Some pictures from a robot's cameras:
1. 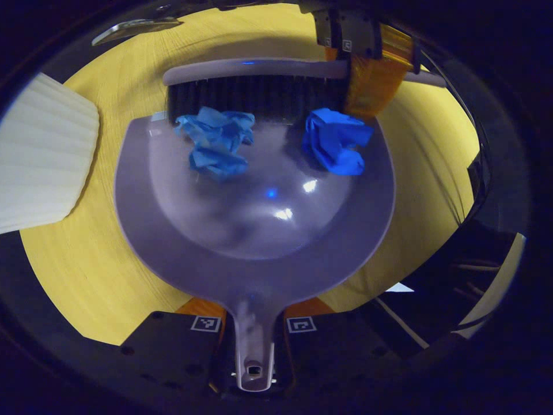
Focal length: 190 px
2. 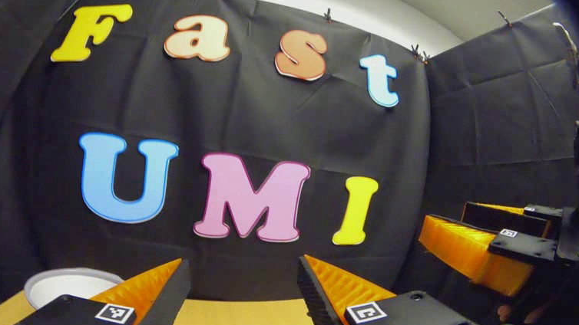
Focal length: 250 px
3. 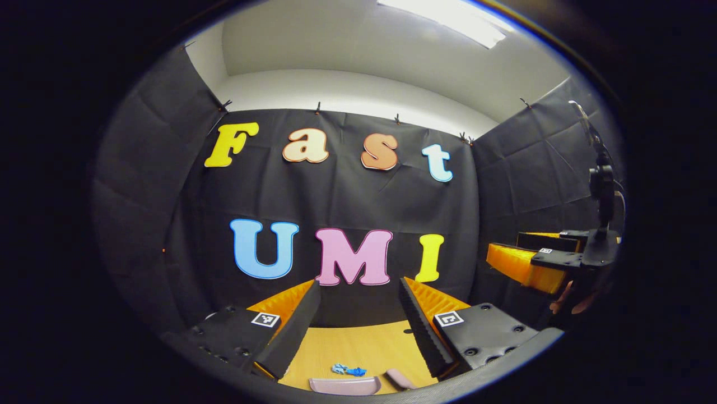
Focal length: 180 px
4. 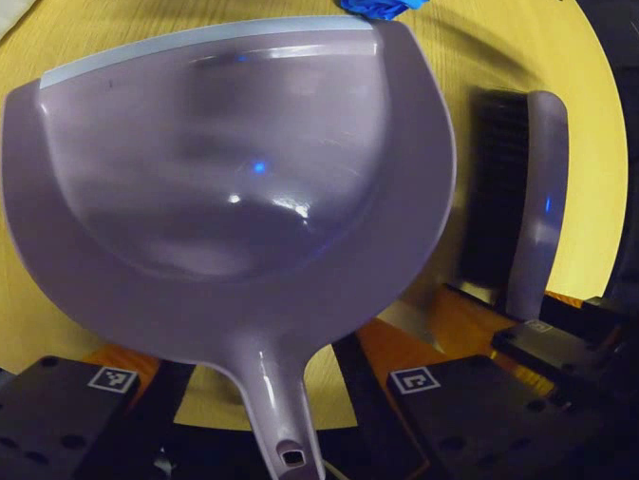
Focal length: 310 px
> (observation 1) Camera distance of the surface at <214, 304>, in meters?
The surface at <214, 304> sits about 0.089 meters away.
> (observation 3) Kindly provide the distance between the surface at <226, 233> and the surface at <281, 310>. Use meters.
approx 0.697 meters
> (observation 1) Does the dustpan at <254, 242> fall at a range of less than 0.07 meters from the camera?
Nope
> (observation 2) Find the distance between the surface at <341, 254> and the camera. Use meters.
0.750 meters or so.
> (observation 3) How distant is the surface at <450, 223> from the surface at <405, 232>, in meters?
They're about 0.246 meters apart.
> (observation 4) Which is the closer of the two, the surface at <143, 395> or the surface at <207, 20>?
Going with the surface at <143, 395>.
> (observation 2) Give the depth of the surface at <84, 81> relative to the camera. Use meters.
Around 0.469 meters.
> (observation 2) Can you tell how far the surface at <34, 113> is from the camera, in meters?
The camera is 0.403 meters from the surface at <34, 113>.
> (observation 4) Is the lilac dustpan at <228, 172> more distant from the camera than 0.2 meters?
Nope
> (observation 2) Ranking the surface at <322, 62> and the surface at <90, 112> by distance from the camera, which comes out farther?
The surface at <322, 62>, I'd say.
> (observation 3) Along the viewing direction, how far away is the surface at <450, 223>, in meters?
0.773 meters or so.
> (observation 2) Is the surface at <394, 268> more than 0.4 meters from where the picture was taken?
Yep
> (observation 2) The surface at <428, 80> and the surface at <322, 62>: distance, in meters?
roughly 0.572 meters
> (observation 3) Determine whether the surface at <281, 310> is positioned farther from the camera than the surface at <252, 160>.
Nope
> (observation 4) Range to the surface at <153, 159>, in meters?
I'd say 0.110 meters.
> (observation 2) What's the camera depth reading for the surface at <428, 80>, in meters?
That's 0.932 meters.
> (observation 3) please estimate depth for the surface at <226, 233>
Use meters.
It's roughly 0.570 meters from the lens.
